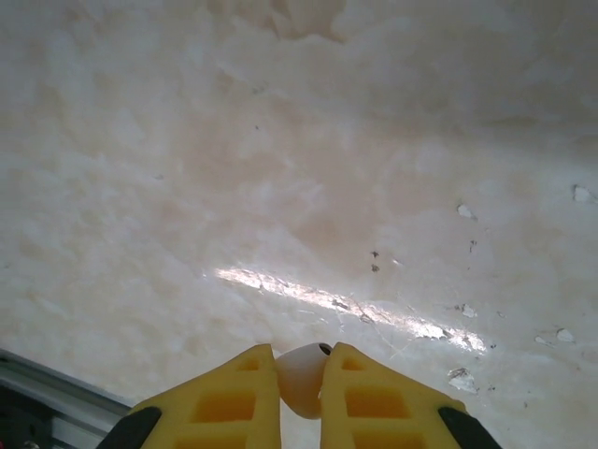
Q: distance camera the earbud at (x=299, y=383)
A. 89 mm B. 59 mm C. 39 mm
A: A
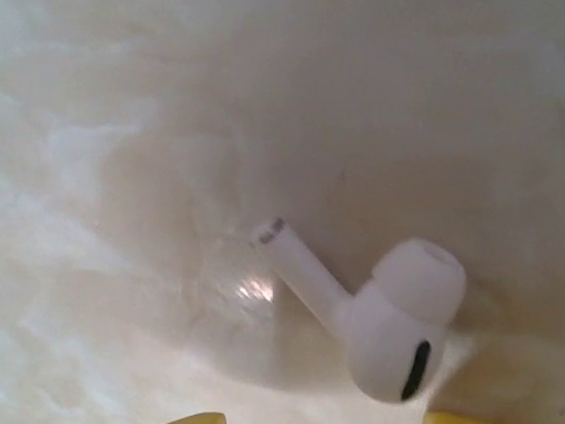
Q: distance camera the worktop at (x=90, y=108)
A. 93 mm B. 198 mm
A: A
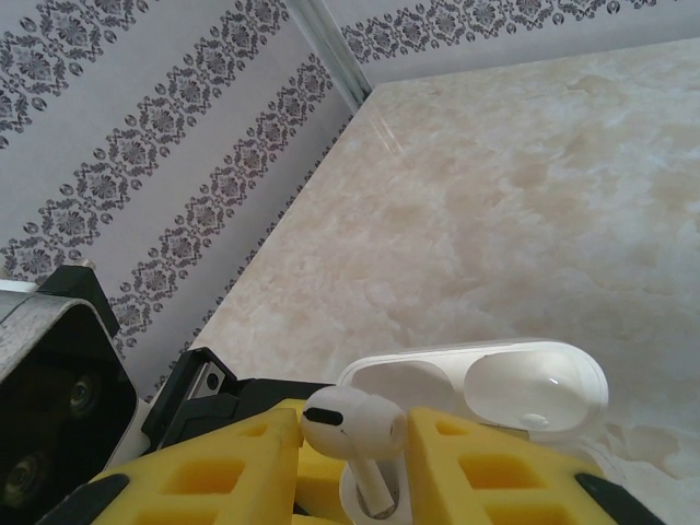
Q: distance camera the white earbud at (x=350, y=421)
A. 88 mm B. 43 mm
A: A
